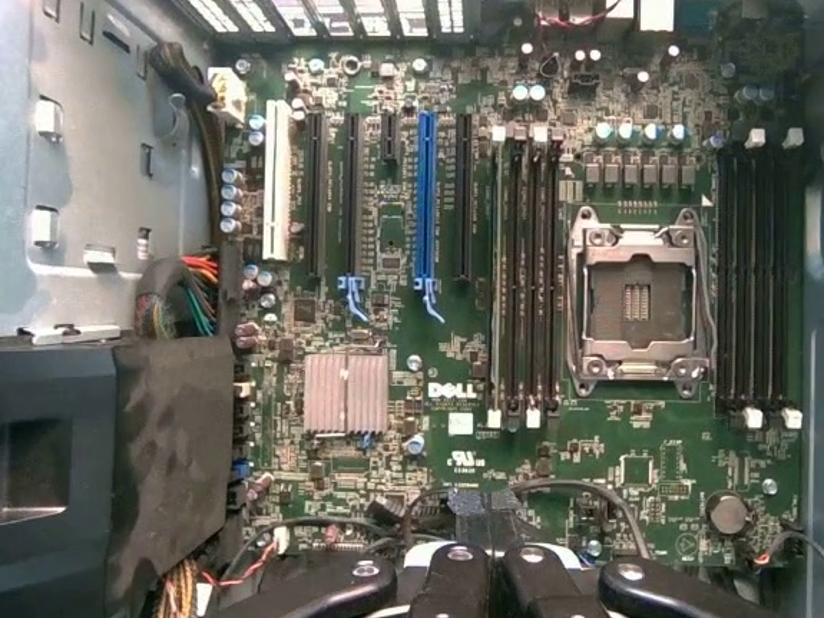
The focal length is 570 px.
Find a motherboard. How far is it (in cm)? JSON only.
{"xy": [523, 271], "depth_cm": 31.1}
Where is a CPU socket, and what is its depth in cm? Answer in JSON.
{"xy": [638, 296], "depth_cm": 30.9}
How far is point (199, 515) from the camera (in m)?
0.261
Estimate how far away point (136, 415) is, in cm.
21.0
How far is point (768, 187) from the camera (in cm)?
30.8
